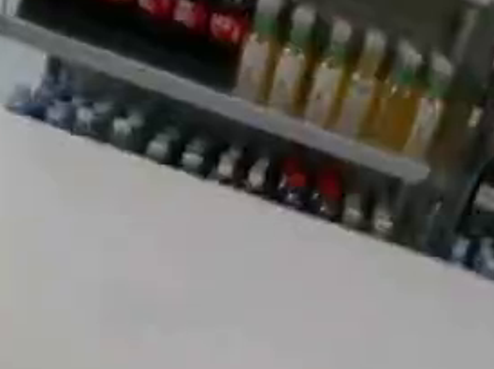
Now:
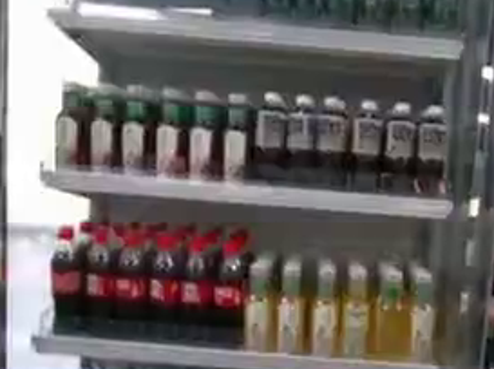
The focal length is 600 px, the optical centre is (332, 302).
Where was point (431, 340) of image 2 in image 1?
[430, 139]
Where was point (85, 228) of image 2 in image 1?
out of view
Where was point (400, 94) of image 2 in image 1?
out of view
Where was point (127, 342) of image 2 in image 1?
[103, 50]
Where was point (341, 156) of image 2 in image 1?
out of view
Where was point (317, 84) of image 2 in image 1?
out of view
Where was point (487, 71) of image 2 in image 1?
out of view
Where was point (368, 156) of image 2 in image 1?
out of view
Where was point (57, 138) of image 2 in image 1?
out of view
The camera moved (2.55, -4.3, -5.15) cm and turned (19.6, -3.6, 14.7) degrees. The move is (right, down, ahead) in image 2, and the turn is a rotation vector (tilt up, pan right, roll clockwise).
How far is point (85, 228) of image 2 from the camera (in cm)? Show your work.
In image 1: out of view, so can't triangulate
Depth by eye ≈ 140.2 cm
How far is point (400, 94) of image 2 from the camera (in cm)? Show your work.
In image 1: out of view, so can't triangulate
Depth by eye ≈ 151.8 cm
